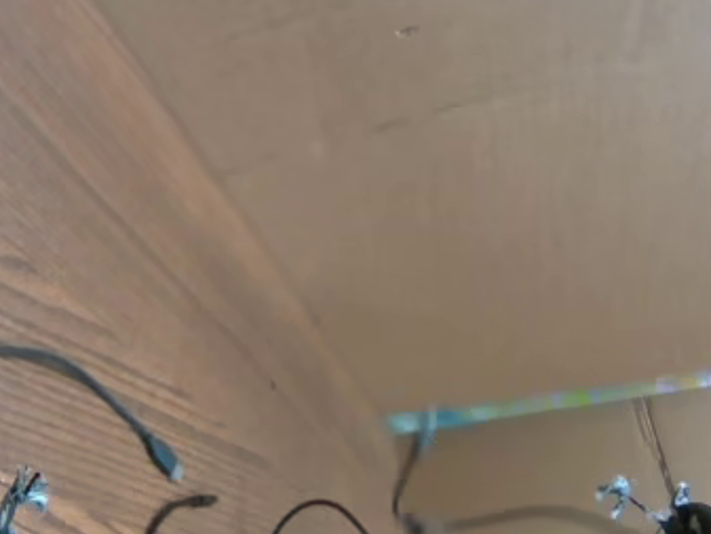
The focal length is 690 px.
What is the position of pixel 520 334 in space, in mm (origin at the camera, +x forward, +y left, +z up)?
(1030, -245, -102)

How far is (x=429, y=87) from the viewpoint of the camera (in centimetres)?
64.5

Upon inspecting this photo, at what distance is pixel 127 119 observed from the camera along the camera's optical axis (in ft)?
1.80

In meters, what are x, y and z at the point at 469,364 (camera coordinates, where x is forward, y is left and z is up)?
(1.098, -0.181, -0.156)

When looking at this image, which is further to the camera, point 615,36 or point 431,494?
point 431,494

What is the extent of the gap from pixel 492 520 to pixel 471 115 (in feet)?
2.51

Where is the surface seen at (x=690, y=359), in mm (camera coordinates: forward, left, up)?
(1116, -543, -151)

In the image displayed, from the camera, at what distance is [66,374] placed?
0.40 meters

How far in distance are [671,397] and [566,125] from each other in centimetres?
70.4

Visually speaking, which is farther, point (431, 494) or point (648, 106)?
point (431, 494)

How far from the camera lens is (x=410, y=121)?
678 millimetres

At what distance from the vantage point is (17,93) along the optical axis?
417mm

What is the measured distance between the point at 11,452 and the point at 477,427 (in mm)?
1020

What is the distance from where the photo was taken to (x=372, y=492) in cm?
103.6

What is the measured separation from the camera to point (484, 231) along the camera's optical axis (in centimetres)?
82.5

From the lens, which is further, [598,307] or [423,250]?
[598,307]

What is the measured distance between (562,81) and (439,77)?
116mm

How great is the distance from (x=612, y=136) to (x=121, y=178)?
48.5cm

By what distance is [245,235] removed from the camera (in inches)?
29.65

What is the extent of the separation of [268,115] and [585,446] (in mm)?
848

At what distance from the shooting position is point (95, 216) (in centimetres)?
47.2

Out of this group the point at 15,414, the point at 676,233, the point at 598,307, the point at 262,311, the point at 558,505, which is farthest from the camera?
the point at 558,505

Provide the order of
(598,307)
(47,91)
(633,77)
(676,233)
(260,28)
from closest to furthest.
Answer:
1. (47,91)
2. (260,28)
3. (633,77)
4. (676,233)
5. (598,307)
